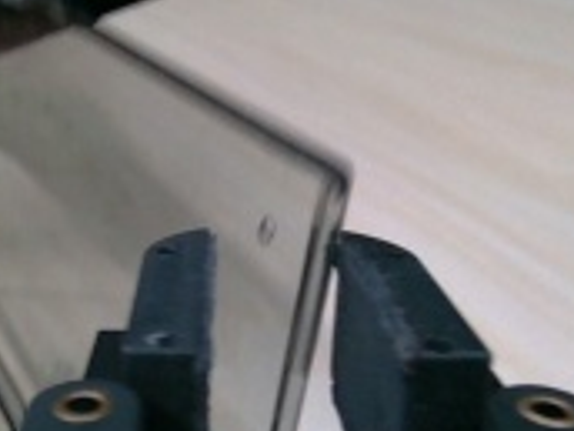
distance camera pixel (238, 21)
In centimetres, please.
54.9 centimetres
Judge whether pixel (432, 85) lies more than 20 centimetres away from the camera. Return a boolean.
True
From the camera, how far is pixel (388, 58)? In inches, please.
18.7 inches
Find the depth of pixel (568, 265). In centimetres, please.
30.9 centimetres
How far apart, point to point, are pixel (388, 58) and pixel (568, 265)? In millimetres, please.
211 millimetres
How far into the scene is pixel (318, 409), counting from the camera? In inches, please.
10.2 inches
